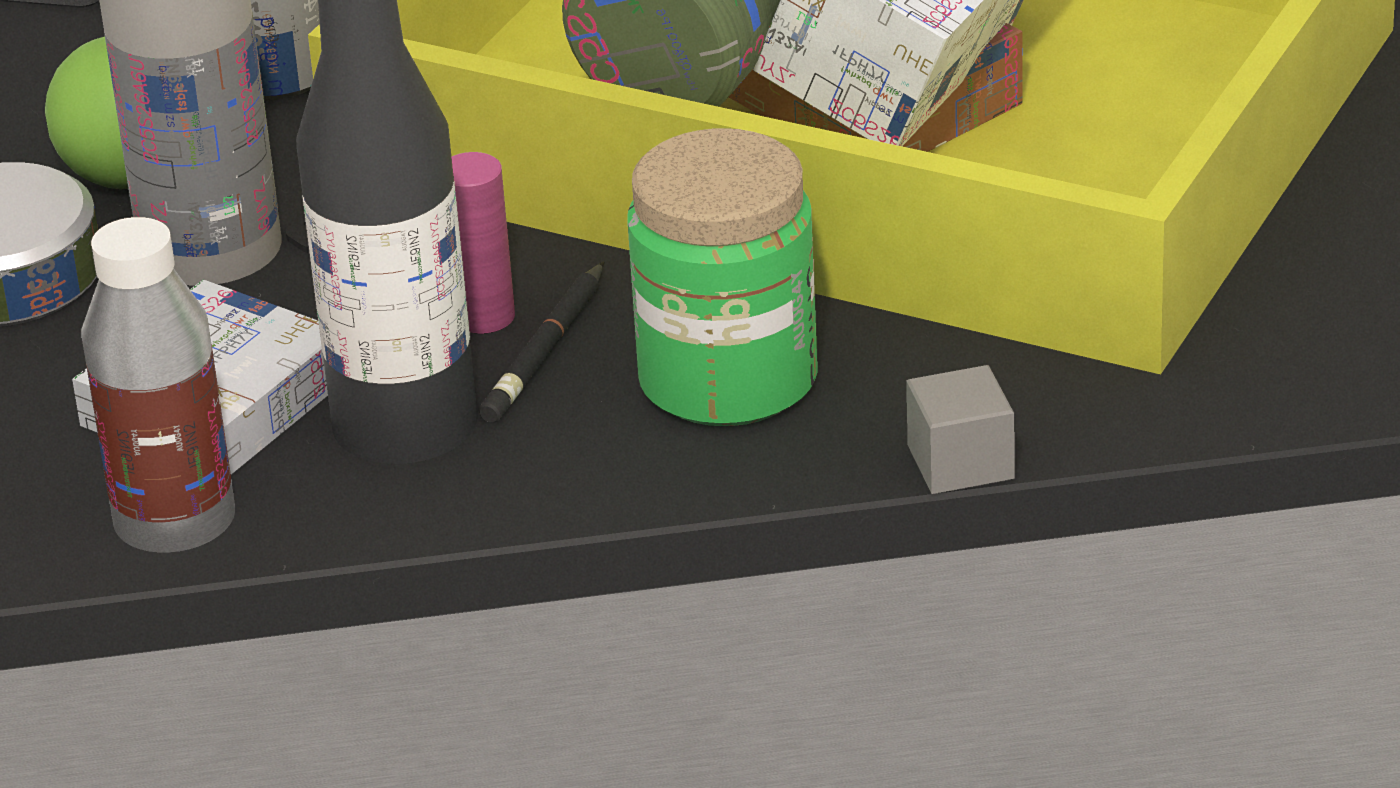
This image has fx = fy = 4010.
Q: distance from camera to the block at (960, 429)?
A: 1.57m, roughly.
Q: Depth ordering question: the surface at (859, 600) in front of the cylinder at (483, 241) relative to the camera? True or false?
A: False.
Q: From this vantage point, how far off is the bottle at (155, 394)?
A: Its depth is about 1.54m.
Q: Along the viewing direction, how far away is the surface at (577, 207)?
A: 1.74m.
